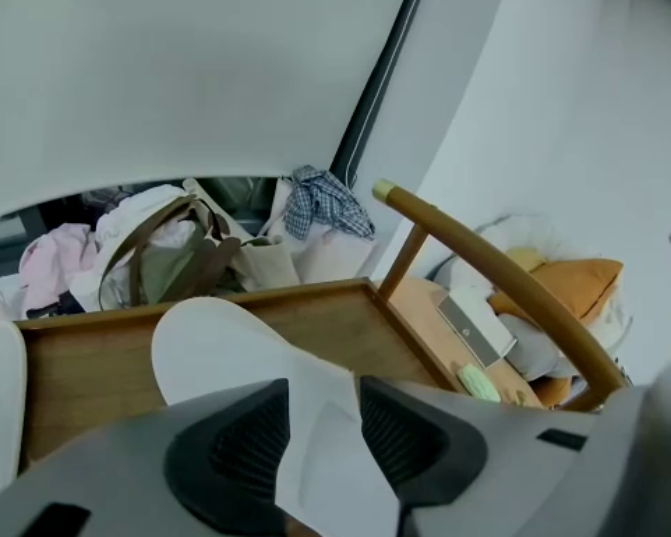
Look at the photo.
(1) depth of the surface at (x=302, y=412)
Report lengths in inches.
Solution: Roughly 4.7 in.
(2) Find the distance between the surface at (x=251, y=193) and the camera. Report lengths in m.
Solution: Estimated at 0.785 m.
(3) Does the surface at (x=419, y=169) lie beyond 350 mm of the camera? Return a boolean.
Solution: True
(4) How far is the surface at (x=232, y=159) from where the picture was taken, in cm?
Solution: Maybe 47.4 cm.
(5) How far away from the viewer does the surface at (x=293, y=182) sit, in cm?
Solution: 54.1 cm from the camera.
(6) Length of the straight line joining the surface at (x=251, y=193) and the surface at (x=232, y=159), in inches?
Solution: roughly 12.6 in
